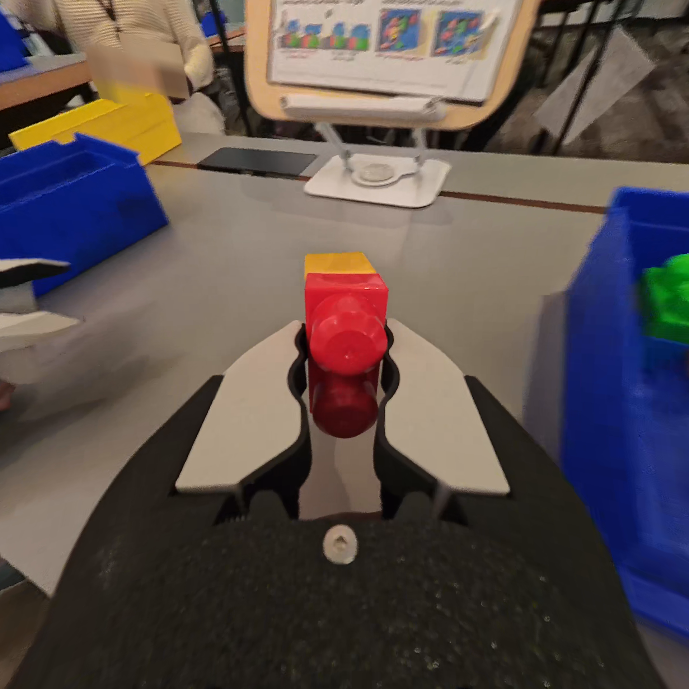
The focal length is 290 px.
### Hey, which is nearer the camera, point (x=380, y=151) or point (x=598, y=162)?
point (x=598, y=162)

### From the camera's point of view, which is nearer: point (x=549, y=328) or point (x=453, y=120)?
point (x=549, y=328)

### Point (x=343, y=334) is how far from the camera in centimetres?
9.4

